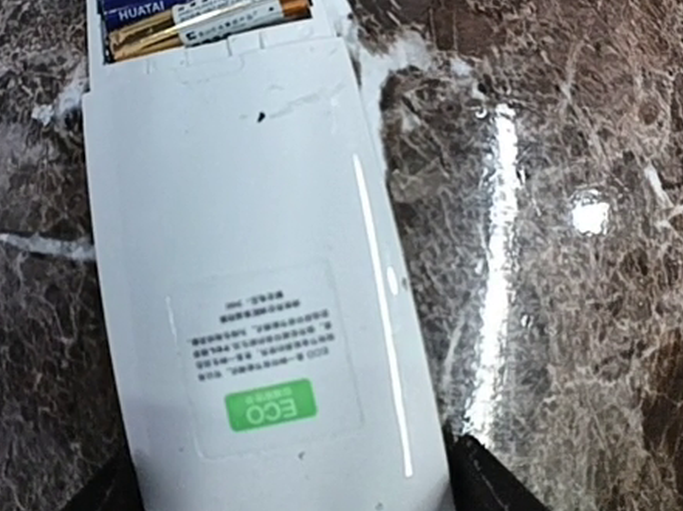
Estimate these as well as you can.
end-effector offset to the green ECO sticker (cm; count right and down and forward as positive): -0.4, -2.0, -0.1
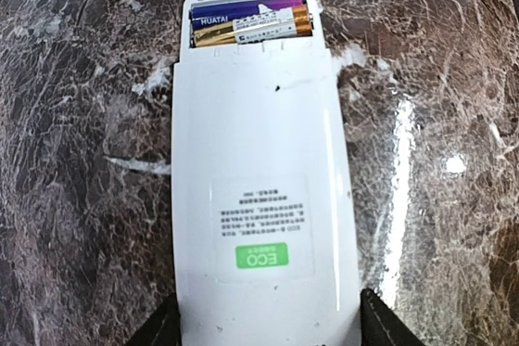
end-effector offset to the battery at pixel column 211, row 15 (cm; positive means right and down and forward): -2.3, -8.4, 5.9
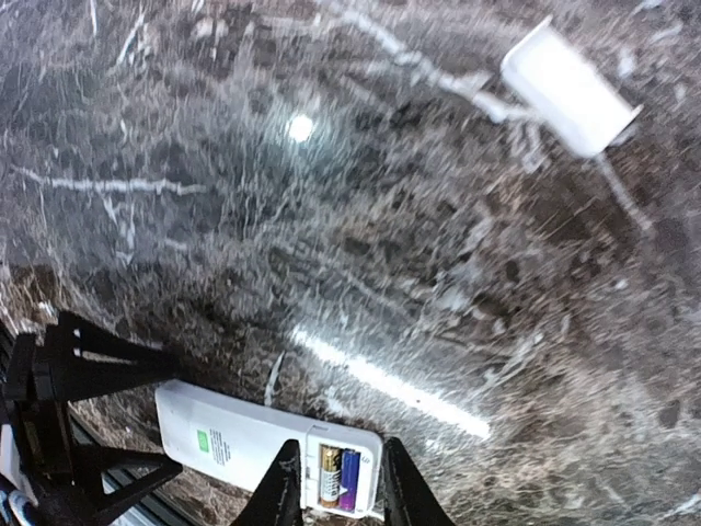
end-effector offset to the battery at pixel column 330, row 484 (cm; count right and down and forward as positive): -0.6, 9.0, 4.4
